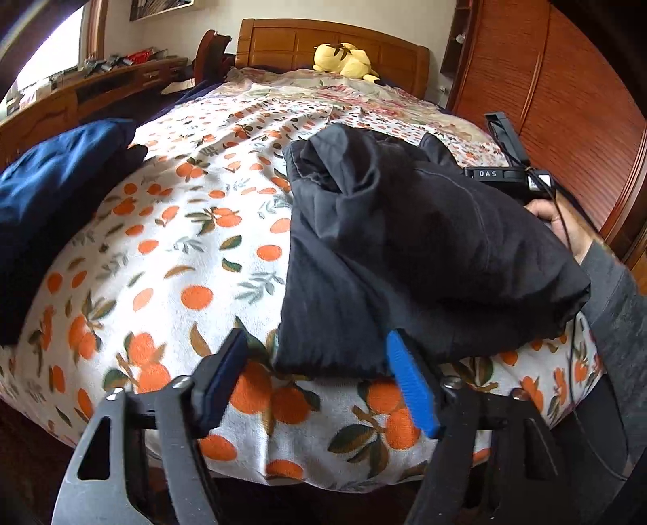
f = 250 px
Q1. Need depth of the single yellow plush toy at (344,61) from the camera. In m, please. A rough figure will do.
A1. 1.07 m.

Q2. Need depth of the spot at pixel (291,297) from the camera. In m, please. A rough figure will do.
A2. 0.12 m.

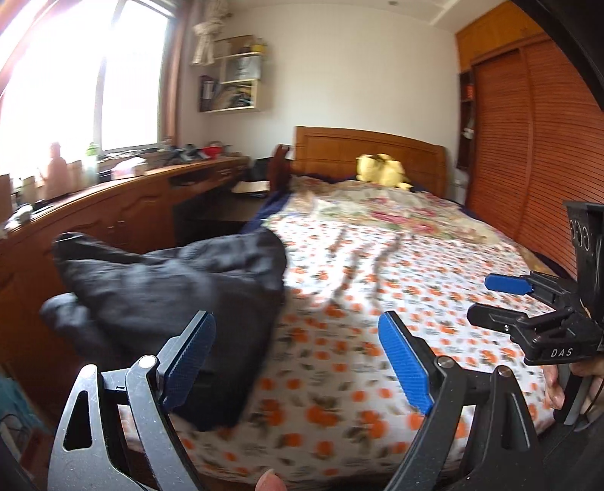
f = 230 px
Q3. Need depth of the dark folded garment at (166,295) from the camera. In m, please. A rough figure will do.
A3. 0.18 m.

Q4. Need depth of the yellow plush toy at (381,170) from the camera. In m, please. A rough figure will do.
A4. 1.53 m.

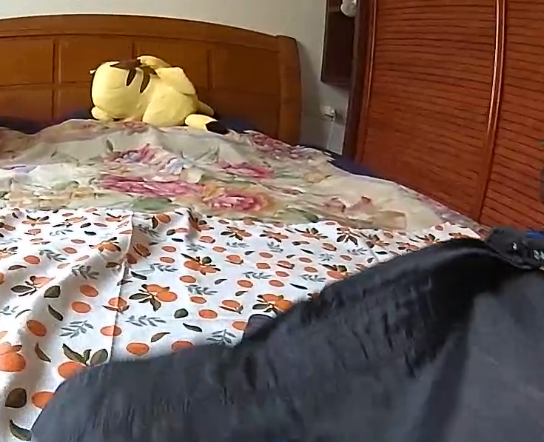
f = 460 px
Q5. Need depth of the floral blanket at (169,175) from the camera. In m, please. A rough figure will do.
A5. 1.03 m.

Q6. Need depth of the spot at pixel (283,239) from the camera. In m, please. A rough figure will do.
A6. 0.69 m.

